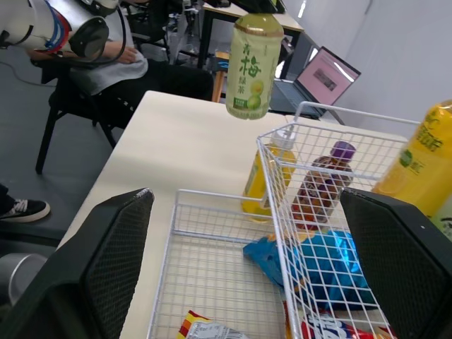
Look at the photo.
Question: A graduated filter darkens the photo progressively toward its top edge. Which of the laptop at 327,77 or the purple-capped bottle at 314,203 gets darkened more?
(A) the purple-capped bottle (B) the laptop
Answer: B

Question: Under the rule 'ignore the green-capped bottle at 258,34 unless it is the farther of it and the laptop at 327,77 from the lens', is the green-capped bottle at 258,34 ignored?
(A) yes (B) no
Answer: A

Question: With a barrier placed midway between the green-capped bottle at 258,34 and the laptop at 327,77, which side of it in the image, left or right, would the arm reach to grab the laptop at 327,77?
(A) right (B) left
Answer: A

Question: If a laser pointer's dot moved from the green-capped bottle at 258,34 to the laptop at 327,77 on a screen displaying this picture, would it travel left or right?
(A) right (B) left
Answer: A

